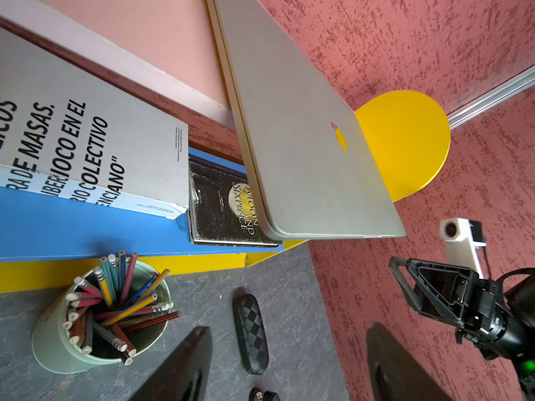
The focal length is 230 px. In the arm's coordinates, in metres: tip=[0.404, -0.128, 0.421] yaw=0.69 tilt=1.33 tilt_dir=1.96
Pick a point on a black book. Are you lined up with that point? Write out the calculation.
Black book: pixel (223, 220)
Spot straight below the gripper: (48, 394)
Offset right in the image: about 0.096 m
Offset up in the image: about 0.233 m
Image right, in the arm's axes = (cos(yaw), sin(yaw)) = (cos(0.69), sin(0.69)) = (0.771, 0.637)
Image up, in the arm's axes = (-sin(yaw), cos(yaw)) = (-0.637, 0.771)
Move = offset right * image right + offset up * image up = 0.096 * (0.771, 0.637) + 0.233 * (-0.637, 0.771) = (-0.074, 0.241) m
Target = tip + move = (0.404, -0.128) + (-0.074, 0.241) = (0.330, 0.113) m
Length of the move = sqrt((-0.074)^2 + 0.241^2) = 0.252 m
Lined up (within 0.02 m)? 0.252 >= 0.02, so no
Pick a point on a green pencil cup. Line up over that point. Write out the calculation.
Green pencil cup: pixel (60, 357)
Spot straight below the gripper: (48, 394)
Offset right in the image: about -0.018 m, ignoring height (the point only appears right of the landing spot because of the viewpoint)
Offset up in the image: about 0.028 m
Image right, in the arm's axes = (cos(yaw), sin(yaw)) = (cos(0.69), sin(0.69)) = (0.771, 0.637)
Image up, in the arm's axes = (-sin(yaw), cos(yaw)) = (-0.637, 0.771)
Move = offset right * image right + offset up * image up = -0.018 * (0.771, 0.637) + 0.028 * (-0.637, 0.771) = (-0.032, 0.010) m
Target = tip + move = (0.404, -0.128) + (-0.032, 0.010) = (0.372, -0.118) m
Length of the move = sqrt((-0.032)^2 + 0.010^2) = 0.034 m
Already lined up (within 0.02 m)? 0.034 >= 0.02, so no
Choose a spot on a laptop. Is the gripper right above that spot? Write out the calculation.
Laptop: pixel (317, 186)
Spot straight below the gripper: (48, 394)
Offset right in the image: about 0.015 m
Offset up in the image: about 0.086 m
Image right, in the arm's axes = (cos(yaw), sin(yaw)) = (cos(0.69), sin(0.69)) = (0.771, 0.637)
Image up, in the arm's axes = (-sin(yaw), cos(yaw)) = (-0.637, 0.771)
Move = offset right * image right + offset up * image up = 0.015 * (0.771, 0.637) + 0.086 * (-0.637, 0.771) = (-0.043, 0.076) m
Target = tip + move = (0.404, -0.128) + (-0.043, 0.076) = (0.361, -0.052) m
Length of the move = sqrt((-0.043)^2 + 0.076^2) = 0.087 m
Lined up (within 0.02 m)? 0.087 >= 0.02, so no
